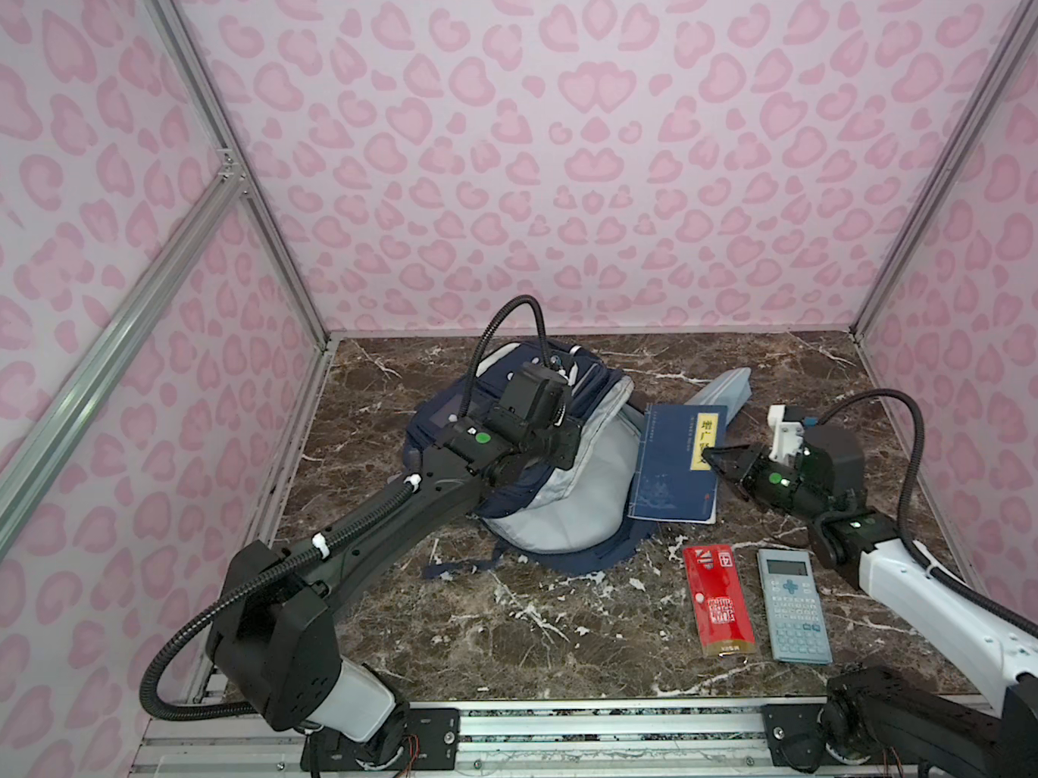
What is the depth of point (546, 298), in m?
1.204
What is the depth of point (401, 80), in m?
0.877
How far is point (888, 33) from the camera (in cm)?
82.8
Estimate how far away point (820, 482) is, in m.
0.661
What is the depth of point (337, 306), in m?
1.211
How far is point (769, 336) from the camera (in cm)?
123.3
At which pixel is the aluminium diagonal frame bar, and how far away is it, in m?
(31, 454), 0.577 m
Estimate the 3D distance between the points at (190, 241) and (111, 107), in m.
0.178
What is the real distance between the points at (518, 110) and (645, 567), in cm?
76.2
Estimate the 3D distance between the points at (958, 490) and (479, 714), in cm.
87.4
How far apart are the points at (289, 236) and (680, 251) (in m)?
0.752
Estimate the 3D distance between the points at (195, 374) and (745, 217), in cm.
97.5
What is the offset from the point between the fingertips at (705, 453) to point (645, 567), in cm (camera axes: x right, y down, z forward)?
-7.8, 18.9, 6.4
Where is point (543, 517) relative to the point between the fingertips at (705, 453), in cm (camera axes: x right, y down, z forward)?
-24.1, 11.7, 9.2
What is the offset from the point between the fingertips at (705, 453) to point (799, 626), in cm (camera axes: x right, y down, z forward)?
13.5, 25.1, -1.1
